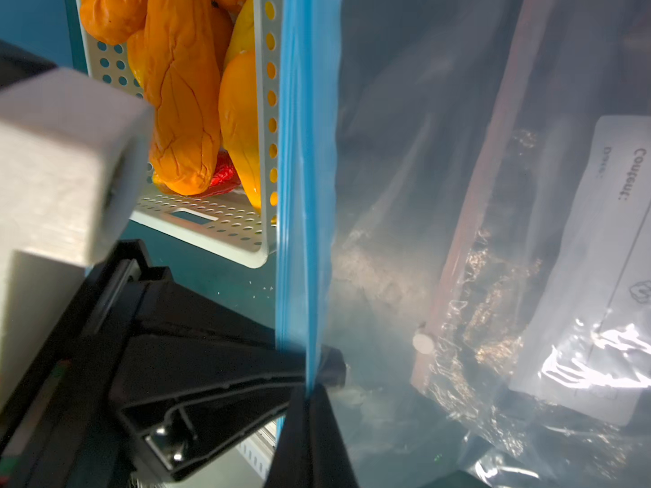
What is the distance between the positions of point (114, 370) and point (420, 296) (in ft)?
0.642

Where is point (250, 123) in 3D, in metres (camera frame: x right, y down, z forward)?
(-0.051, -0.077, 0.200)

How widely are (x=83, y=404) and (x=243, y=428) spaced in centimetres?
5.7

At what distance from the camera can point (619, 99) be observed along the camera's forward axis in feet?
0.492

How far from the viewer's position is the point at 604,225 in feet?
0.538

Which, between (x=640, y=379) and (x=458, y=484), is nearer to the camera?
(x=640, y=379)

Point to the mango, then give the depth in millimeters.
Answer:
(240, 133), 204 millimeters

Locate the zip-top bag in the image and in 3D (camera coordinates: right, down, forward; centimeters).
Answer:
(430, 170), at (6.9, -4.5, 20.4)

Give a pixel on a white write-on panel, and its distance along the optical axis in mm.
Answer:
(640, 264), 161 mm

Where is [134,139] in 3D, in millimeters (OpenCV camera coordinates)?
(-43, -22, 65)

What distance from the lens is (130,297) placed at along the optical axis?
0.100 meters

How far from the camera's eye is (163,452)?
10.1 cm

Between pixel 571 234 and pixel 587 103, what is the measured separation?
6.2 centimetres

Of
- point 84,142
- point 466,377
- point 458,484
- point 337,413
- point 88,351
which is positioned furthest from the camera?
point 337,413

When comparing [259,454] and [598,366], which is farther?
[259,454]

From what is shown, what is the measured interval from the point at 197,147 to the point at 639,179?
0.262m

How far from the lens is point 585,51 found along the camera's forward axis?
0.497ft

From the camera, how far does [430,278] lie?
0.223 metres

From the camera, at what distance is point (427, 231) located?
21.5cm

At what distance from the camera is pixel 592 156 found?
0.524 feet
